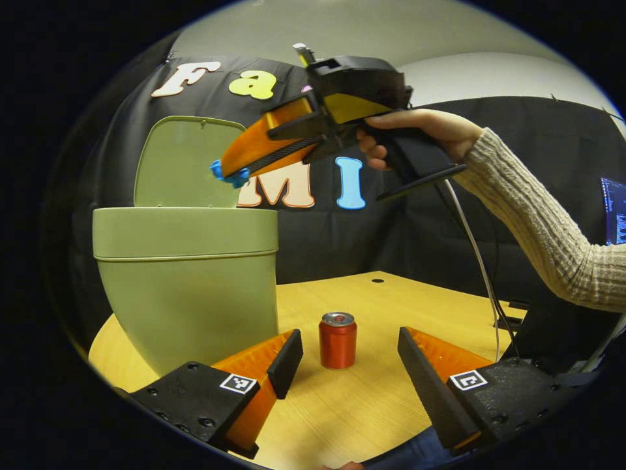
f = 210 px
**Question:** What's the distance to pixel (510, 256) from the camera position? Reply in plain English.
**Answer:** In this image, the depth of pixel (510, 256) is roughly 63.3 cm.

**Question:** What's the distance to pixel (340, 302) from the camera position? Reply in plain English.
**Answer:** In this image, the depth of pixel (340, 302) is roughly 60.0 cm.

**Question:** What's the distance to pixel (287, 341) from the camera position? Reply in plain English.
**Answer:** In this image, the depth of pixel (287, 341) is roughly 12.3 cm.

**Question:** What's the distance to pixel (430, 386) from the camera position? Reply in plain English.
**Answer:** In this image, the depth of pixel (430, 386) is roughly 5.8 cm.

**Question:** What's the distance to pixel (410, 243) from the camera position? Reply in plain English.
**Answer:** In this image, the depth of pixel (410, 243) is roughly 106.5 cm.

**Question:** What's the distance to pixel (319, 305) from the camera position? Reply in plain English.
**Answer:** In this image, the depth of pixel (319, 305) is roughly 57.8 cm.

